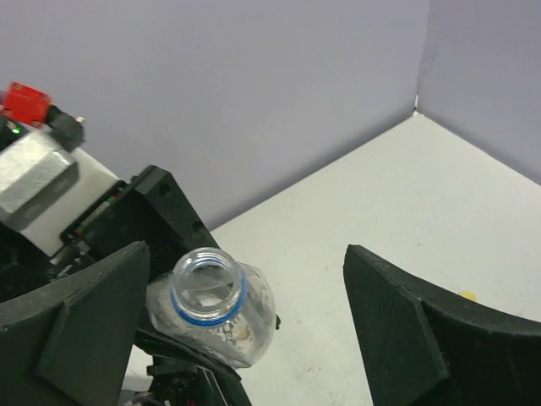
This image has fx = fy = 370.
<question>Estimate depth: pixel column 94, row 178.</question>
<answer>8.2 inches</answer>
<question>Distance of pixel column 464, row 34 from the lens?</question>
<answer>29.2 inches</answer>
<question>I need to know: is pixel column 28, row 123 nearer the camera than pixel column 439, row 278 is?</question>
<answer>yep</answer>
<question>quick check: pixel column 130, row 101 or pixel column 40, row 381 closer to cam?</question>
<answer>pixel column 40, row 381</answer>
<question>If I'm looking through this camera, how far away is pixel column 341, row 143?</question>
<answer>35.0 inches</answer>
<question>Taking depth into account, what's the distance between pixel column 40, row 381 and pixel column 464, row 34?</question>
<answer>34.6 inches</answer>
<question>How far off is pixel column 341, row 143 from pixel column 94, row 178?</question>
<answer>29.4 inches</answer>
